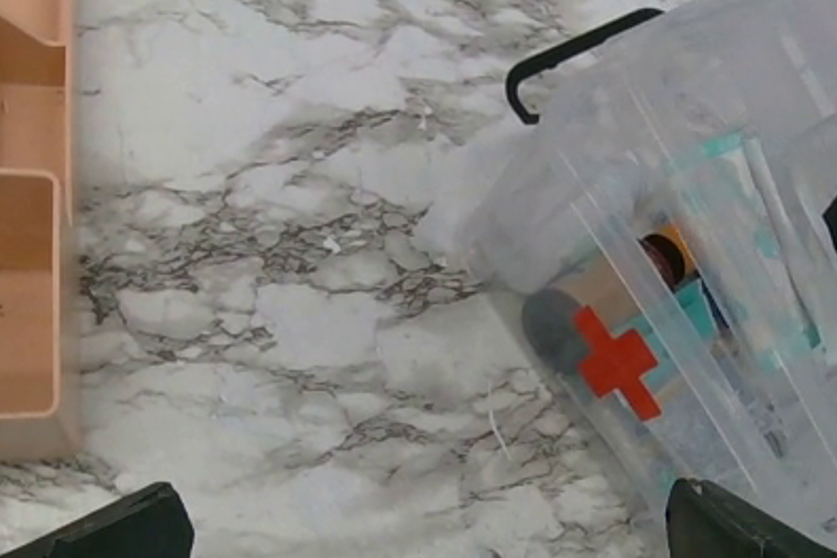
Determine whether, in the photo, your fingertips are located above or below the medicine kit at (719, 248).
Below
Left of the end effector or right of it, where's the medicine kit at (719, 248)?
Right
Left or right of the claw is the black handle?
Right
